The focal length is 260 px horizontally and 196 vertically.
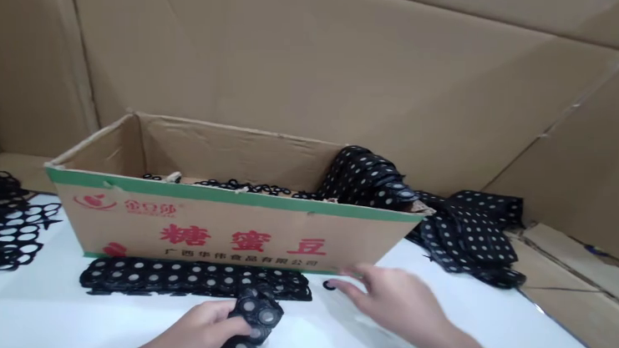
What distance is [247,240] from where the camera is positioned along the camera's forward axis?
0.294 m

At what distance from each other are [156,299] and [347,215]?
252 mm

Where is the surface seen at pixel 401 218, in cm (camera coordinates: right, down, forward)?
(10.3, 7.0, 32.3)

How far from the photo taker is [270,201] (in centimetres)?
27.0

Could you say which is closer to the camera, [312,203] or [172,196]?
[172,196]

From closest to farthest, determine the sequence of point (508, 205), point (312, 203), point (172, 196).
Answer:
point (172, 196) < point (312, 203) < point (508, 205)

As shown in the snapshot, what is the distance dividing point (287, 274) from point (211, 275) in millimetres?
104

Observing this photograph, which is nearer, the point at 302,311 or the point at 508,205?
the point at 302,311

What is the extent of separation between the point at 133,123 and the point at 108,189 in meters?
0.257

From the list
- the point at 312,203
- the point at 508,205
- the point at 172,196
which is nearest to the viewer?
the point at 172,196

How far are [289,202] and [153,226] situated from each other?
0.514 ft

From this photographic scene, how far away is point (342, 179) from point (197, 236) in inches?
11.45

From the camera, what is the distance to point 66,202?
0.745 ft

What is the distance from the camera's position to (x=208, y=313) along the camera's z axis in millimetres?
195

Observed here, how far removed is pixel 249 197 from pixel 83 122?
461 mm

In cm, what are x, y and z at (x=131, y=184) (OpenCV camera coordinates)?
(-16.9, 1.1, 22.9)

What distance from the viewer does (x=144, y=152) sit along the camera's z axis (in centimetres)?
47.7

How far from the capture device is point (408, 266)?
1.554 feet

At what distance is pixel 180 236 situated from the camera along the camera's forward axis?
275 millimetres

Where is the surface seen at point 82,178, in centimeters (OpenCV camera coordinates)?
(-21.0, 0.2, 21.5)

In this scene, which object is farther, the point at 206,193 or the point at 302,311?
the point at 302,311

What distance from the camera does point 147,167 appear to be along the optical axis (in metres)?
0.497

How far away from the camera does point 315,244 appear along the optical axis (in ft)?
1.044
